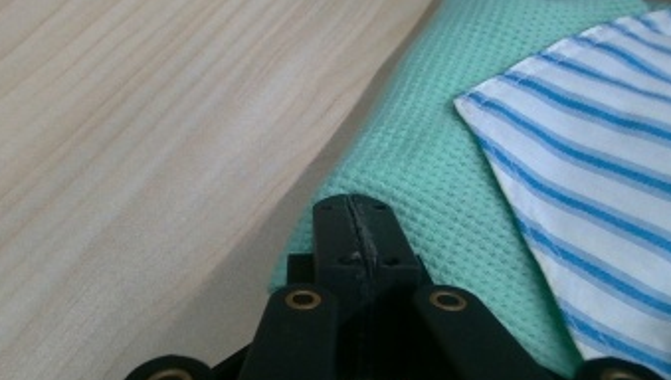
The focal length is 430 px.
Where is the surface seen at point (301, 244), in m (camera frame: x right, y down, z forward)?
(-0.008, 0.012, 0.096)

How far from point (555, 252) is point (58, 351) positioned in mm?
121

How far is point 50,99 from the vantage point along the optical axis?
0.410 feet

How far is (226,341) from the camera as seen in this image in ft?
0.360

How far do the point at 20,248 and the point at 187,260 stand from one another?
4.4 centimetres

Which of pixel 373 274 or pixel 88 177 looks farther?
pixel 88 177

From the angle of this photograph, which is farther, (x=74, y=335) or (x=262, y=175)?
(x=262, y=175)

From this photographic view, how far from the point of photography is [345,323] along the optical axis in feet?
0.248

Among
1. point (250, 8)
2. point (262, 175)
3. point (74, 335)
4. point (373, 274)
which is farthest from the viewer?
point (250, 8)

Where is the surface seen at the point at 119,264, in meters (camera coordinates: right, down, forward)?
(-0.058, 0.020, 0.112)

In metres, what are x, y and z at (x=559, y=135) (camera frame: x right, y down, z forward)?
(0.054, -0.013, 0.107)

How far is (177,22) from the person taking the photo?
0.142m

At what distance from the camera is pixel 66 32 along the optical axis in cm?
13.4

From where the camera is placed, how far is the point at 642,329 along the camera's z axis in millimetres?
95

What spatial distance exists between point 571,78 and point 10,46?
0.164 metres

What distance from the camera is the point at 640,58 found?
5.01 inches

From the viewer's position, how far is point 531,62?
4.62 inches

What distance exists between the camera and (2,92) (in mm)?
123

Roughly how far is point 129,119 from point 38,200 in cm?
3.4

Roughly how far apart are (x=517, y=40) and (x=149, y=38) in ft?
0.369

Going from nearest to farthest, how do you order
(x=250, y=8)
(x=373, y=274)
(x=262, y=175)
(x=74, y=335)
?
1. (x=373, y=274)
2. (x=74, y=335)
3. (x=262, y=175)
4. (x=250, y=8)

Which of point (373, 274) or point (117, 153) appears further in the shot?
point (117, 153)
